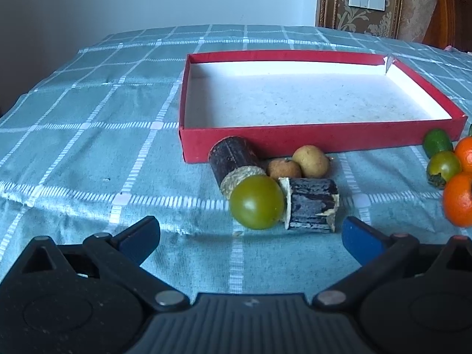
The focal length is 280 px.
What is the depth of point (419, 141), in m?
0.24
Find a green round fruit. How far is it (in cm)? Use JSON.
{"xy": [443, 166], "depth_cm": 19.2}
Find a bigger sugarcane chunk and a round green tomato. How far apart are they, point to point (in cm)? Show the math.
Bigger sugarcane chunk: pixel (311, 200), depth: about 15.4 cm
Round green tomato: pixel (256, 203), depth: about 15.7 cm
Gap in the image plane: about 3.2 cm
Depth gap = 15.7 - 15.4 = 0.3 cm
Total distance = sqrt(gap in the image plane^2 + depth gap^2) = sqrt(3.2^2 + 0.3^2) = 3.2 cm
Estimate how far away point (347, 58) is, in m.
0.38
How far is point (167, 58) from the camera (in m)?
0.43
